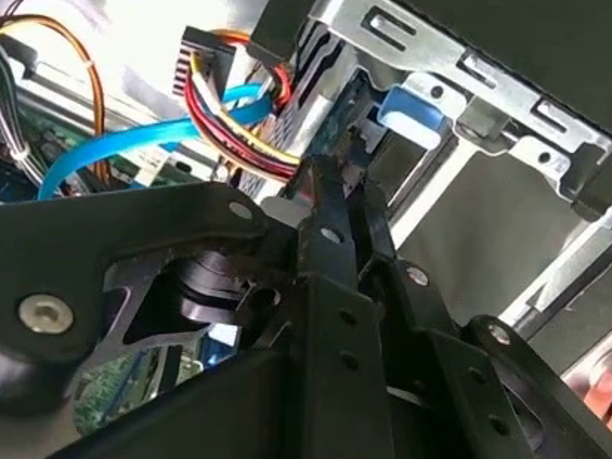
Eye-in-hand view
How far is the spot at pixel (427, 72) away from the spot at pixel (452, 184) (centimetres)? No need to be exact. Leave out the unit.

15

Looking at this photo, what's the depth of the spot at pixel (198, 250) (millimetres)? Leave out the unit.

101

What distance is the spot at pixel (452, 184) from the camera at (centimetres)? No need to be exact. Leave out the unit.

29

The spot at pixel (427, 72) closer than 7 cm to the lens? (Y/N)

N

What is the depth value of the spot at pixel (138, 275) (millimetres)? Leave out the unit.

92

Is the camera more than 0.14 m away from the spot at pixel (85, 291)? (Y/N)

N

